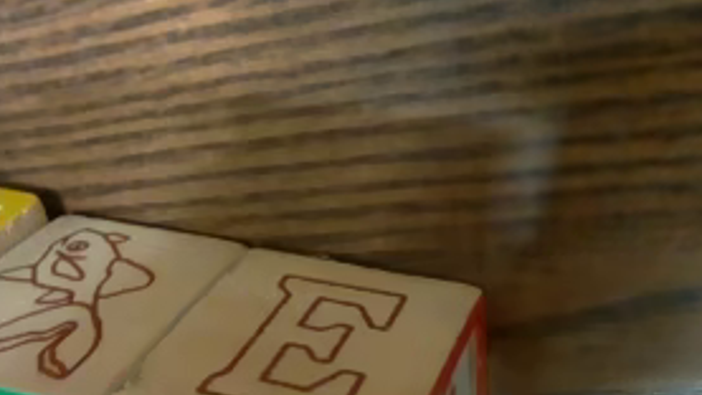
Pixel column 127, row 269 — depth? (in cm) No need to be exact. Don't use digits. Ten centimetres
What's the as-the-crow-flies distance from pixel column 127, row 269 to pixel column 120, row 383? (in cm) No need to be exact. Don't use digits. Two centimetres
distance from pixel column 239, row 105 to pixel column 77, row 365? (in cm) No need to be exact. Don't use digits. Three centimetres
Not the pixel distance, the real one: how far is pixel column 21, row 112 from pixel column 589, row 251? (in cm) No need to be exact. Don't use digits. Seven centimetres
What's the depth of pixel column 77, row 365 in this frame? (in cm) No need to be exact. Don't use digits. Nine centimetres
